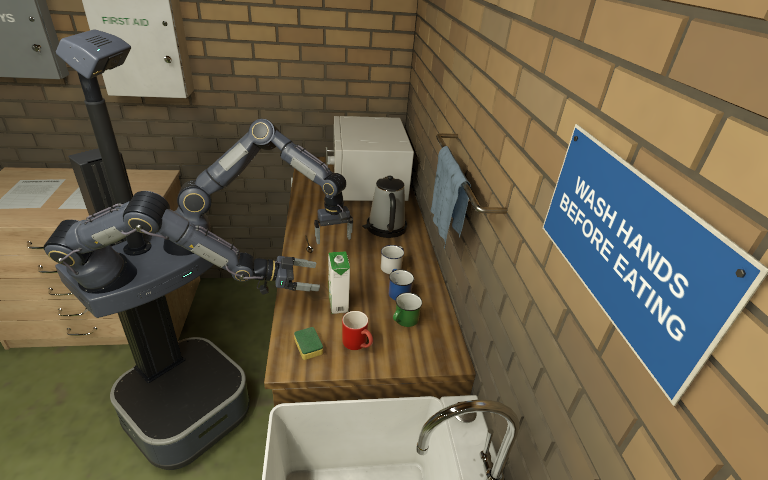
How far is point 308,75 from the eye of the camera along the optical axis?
2.311 metres

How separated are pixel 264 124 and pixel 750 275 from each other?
1409 mm

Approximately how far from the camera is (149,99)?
7.527ft

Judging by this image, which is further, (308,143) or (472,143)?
(308,143)

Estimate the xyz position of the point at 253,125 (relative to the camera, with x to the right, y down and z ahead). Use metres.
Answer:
(-0.454, -0.398, 1.547)

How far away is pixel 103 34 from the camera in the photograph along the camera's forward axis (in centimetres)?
125.2

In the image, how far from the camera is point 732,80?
488 mm

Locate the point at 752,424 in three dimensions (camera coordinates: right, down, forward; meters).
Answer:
(0.387, 0.194, 0.467)

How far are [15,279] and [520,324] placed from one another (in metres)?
2.342

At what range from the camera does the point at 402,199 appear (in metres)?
1.862

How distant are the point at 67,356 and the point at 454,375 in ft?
7.161

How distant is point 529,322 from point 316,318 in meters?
0.741

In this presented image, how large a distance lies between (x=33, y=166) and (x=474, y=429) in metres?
2.639

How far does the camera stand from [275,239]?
2.857 meters

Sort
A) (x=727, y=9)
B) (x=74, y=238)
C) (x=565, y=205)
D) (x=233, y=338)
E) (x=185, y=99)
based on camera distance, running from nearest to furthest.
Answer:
(x=727, y=9)
(x=565, y=205)
(x=74, y=238)
(x=185, y=99)
(x=233, y=338)

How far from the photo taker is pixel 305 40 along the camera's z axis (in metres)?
2.215

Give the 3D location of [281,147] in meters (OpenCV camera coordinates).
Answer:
(-0.355, -0.320, 1.540)

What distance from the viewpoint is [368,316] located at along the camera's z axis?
1503mm

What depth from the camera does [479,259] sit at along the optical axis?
51.16 inches

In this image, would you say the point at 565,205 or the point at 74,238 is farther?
the point at 74,238

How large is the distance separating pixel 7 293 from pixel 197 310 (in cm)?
90.5

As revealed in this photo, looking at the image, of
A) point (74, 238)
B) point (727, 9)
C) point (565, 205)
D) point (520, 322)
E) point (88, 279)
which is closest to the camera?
point (727, 9)

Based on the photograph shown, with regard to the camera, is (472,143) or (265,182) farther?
(265,182)
